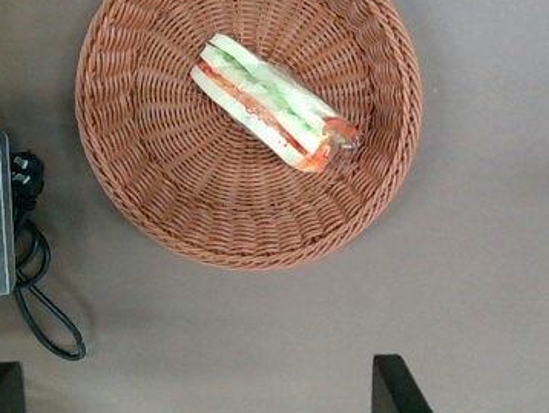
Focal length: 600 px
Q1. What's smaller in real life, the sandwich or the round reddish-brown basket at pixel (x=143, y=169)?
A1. the sandwich

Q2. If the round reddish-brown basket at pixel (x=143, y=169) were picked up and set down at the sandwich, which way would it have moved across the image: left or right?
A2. right

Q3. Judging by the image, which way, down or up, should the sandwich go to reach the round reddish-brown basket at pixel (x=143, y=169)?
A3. down

